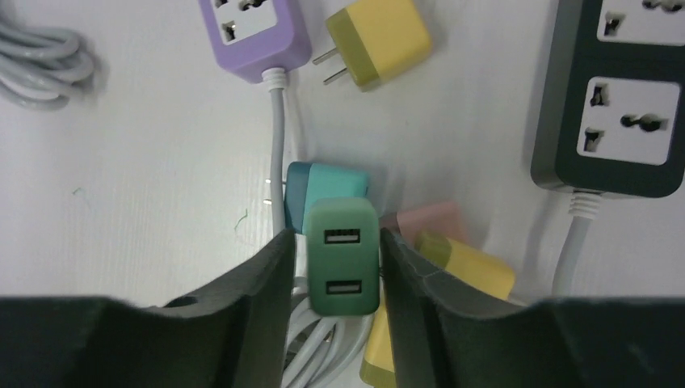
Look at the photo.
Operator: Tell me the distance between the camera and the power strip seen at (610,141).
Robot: Its depth is about 5.8 inches.
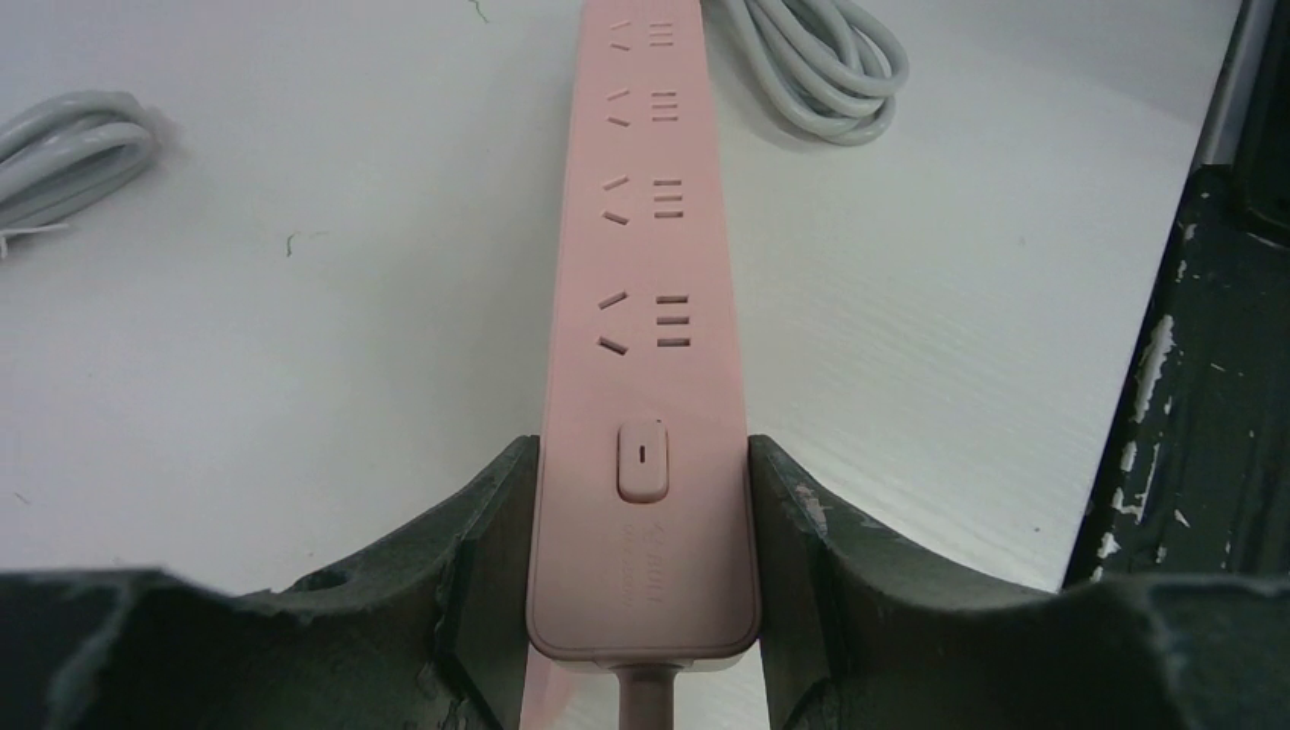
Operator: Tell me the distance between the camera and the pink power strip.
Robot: Its depth is about 4.8 inches.
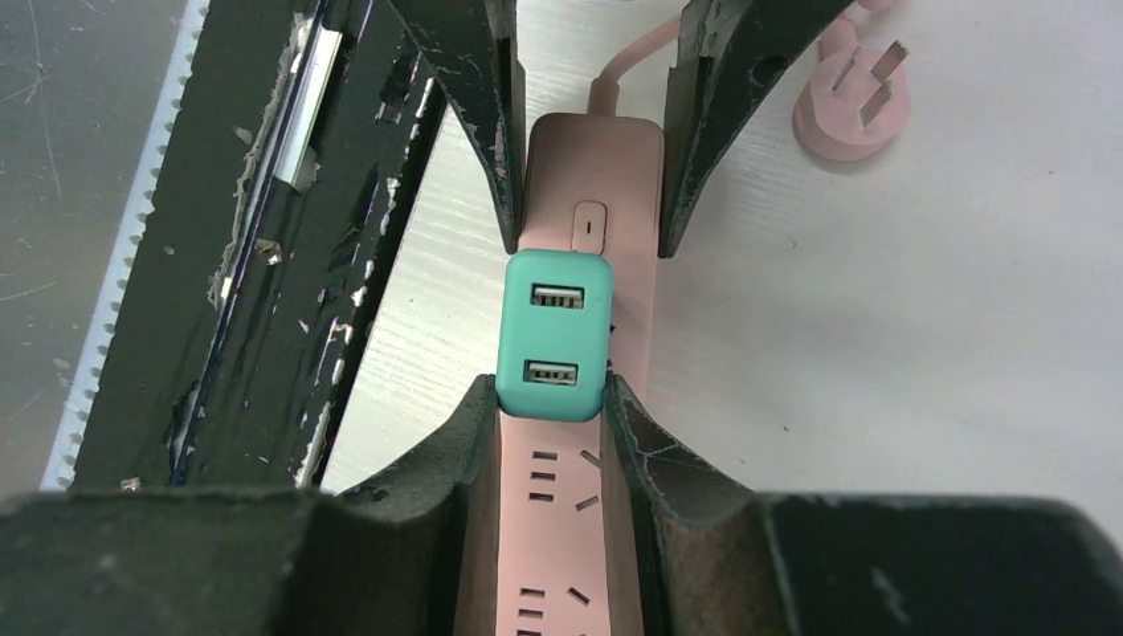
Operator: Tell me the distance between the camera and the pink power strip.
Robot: Its depth is about 7.1 inches.
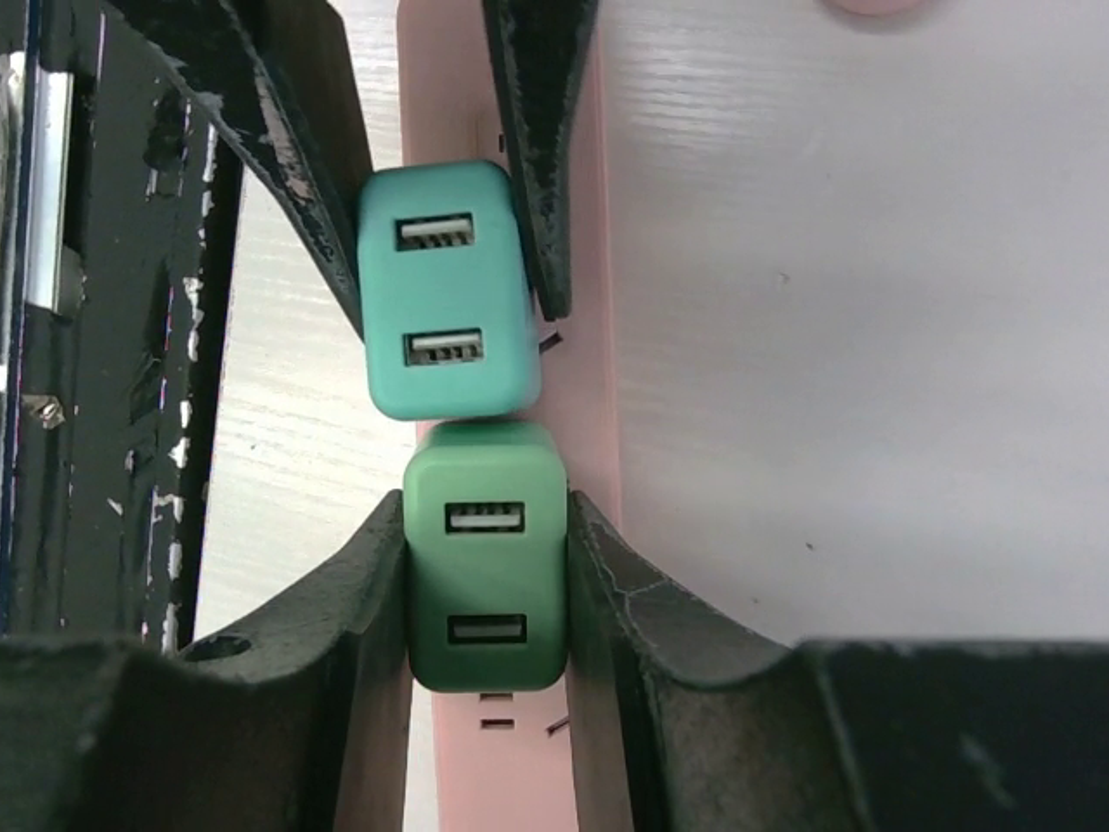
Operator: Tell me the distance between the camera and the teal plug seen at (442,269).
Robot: Its depth is about 4.6 inches.
